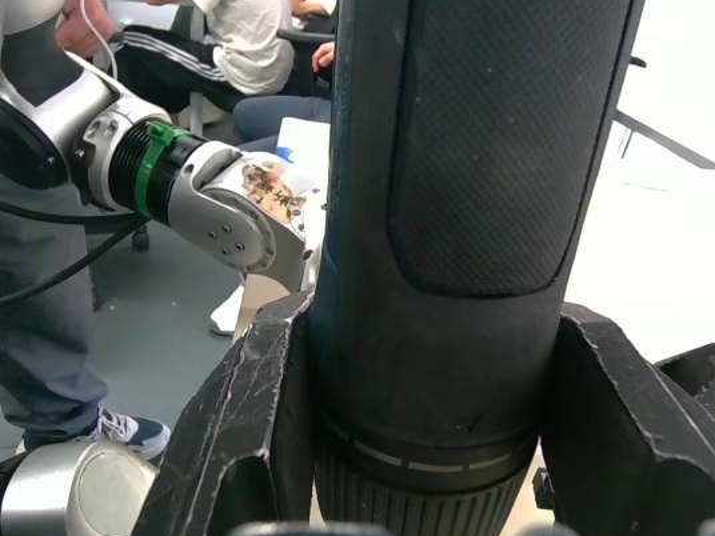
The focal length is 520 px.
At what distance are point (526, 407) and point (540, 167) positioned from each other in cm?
3.6

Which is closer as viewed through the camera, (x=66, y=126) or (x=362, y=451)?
(x=362, y=451)

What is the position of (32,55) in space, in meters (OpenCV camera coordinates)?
(-0.166, -0.109, 0.271)

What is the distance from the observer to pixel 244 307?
32.1 centimetres

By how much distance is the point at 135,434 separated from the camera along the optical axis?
1.06 m

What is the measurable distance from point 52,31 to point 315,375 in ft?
0.94

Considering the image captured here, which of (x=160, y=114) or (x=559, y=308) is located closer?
(x=559, y=308)

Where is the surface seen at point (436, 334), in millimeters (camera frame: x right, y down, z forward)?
(10, 9, 66)

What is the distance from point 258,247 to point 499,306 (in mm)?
218

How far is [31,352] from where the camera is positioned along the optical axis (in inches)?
33.55

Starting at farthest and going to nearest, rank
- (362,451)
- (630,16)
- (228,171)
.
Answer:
(228,171), (362,451), (630,16)

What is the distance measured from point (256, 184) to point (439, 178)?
0.22 m

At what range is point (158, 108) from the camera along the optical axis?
0.995 ft

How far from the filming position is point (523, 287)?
0.07 metres

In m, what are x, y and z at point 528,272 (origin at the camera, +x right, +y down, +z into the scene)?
(0.021, 0.001, 0.064)

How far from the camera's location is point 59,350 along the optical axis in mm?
881

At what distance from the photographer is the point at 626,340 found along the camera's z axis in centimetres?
7.1

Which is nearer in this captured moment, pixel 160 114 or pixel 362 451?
pixel 362 451

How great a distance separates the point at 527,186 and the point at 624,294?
0.39 metres

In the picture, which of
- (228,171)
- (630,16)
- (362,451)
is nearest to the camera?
(630,16)

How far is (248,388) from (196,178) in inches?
8.81

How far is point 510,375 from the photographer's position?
2.80 inches

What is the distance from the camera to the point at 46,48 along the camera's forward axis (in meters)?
0.28
